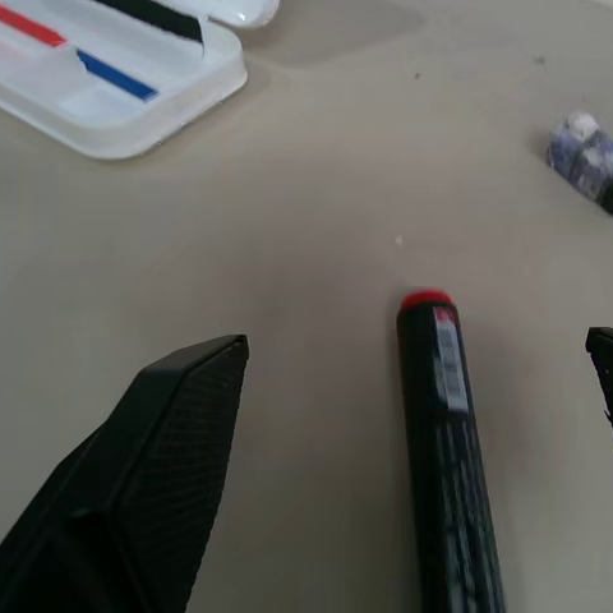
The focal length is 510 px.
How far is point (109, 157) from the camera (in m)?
0.19
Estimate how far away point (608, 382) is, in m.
0.09
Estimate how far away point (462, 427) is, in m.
0.13
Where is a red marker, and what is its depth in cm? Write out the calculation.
Pixel: (442, 420)
Edges: (409, 456), (480, 450)
Size in pixels = sqrt((480 - 409)^2 + (456 - 450)^2) = 71 px
Physical size: about 1.9 cm
Distance = focal length * physical size / size in pixels = 510 * 1.9 / 71 = 13.6 cm
